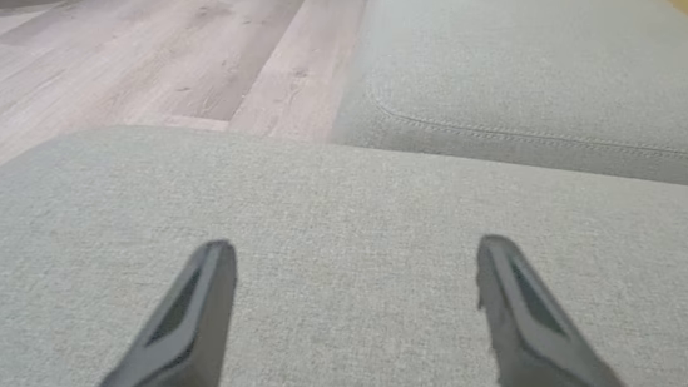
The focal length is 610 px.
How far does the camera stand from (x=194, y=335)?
8.1 centimetres

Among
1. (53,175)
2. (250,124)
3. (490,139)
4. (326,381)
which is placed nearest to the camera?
(326,381)

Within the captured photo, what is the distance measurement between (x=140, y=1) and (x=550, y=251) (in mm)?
1966

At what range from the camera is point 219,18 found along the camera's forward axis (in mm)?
1939

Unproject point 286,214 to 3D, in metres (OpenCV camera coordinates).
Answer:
(-0.034, 0.012, 0.357)

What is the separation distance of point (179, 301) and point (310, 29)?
190.5cm

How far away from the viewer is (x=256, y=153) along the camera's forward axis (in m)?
0.44

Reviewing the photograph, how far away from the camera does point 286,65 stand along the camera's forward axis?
1.62 m

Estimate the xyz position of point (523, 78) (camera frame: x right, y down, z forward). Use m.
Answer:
(0.189, -0.122, 0.646)

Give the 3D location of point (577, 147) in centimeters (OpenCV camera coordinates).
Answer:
(22.4, -4.5, 58.6)

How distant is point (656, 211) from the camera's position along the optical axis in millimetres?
396

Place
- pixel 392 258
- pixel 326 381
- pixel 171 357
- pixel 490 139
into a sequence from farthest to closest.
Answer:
pixel 490 139, pixel 392 258, pixel 326 381, pixel 171 357

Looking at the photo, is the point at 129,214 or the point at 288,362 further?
the point at 129,214

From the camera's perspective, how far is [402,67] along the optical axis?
2.237 ft

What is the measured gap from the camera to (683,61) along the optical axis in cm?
71.8

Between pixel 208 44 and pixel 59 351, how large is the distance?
156.0cm

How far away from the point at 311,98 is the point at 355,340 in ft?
3.96

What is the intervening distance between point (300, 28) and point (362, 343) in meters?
1.75

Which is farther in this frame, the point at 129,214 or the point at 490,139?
the point at 490,139

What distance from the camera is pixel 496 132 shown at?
0.59m

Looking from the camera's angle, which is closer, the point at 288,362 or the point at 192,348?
the point at 192,348

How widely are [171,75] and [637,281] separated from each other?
4.454 ft

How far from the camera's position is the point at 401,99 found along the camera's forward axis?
2.061 ft
